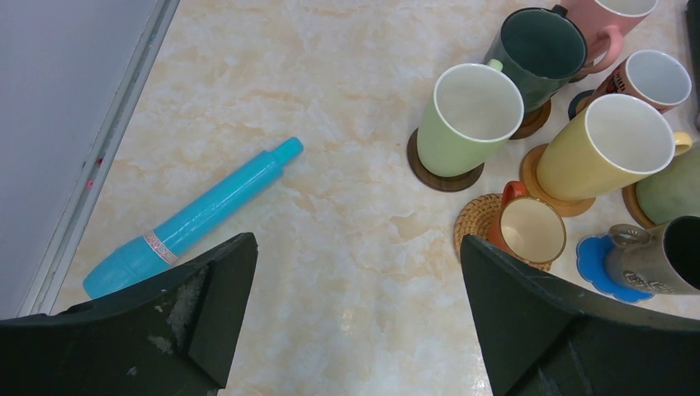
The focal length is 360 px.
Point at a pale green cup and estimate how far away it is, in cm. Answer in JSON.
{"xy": [472, 115], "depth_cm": 36.2}
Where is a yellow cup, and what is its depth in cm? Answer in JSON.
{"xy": [616, 144], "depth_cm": 35.6}
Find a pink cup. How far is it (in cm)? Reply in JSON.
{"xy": [606, 18], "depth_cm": 36.5}
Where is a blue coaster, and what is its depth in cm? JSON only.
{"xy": [593, 247], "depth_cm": 38.5}
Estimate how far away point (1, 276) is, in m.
0.342
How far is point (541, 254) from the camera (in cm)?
32.1
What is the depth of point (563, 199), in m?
0.385
